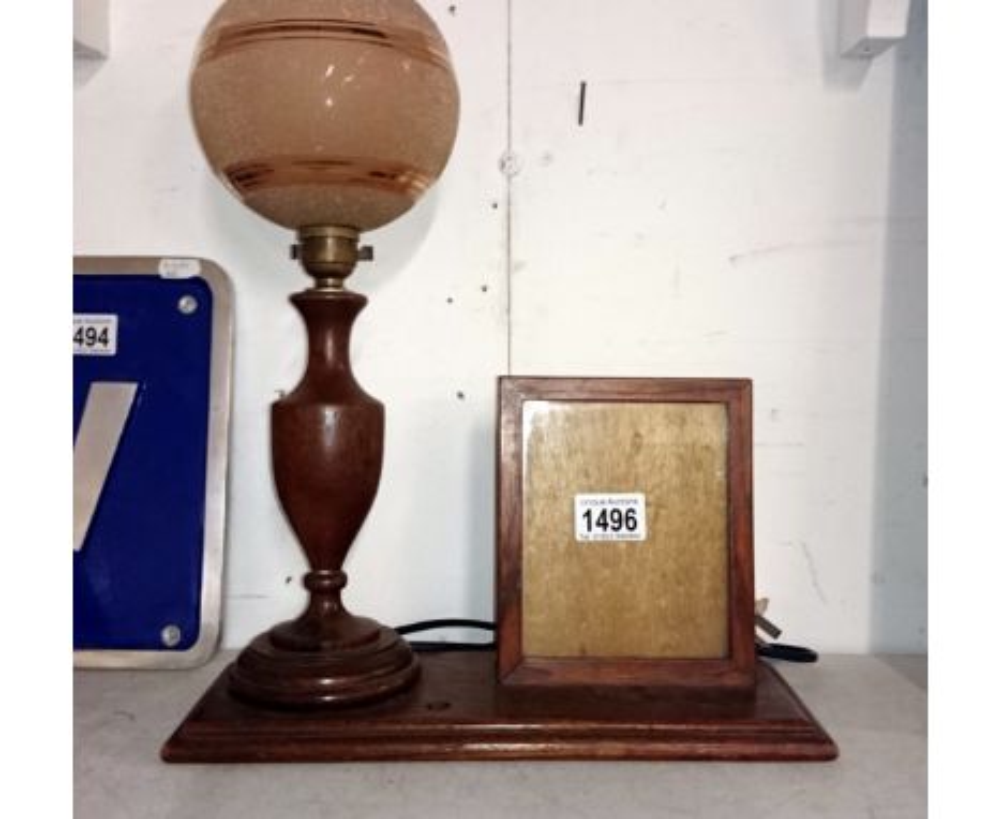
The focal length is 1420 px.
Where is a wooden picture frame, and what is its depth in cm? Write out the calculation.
Location: (626, 579)
Endpoints: (620, 378), (633, 685)
Apparent size = √((633 - 620)² + (685 - 378)²) = 307 px
Actual size ≈ 21.0 cm
Depth = focal length · actual size / apparent size = 1420 · 21.0 / 307 = 97.1 cm
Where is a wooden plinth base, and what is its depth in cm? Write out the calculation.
Location: (509, 723)
Endpoints: (168, 742), (817, 723)
Apparent size = √((817 - 168)² + (742 - 723)²) = 649 px
Actual size ≈ 40.9 cm
Depth = focal length · actual size / apparent size = 1420 · 40.9 / 649 = 89.5 cm
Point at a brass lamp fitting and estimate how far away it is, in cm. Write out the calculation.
Location: (328, 254)
Endpoints: (294, 245), (369, 260)
Apparent size = √((369 - 294)² + (260 - 245)²) = 76 px
Actual size ≈ 5.1 cm
Depth = focal length · actual size / apparent size = 1420 · 5.1 / 76 = 95.3 cm
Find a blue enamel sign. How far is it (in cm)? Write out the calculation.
Location: (146, 459)
Endpoints: (138, 665), (155, 258)
Apparent size = √((155 - 138)² + (665 - 258)²) = 407 px
Actual size ≈ 30.7 cm
Depth = focal length · actual size / apparent size = 1420 · 30.7 / 407 = 107.1 cm
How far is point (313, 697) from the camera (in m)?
0.914
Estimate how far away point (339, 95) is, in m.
0.876
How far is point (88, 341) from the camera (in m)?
1.090
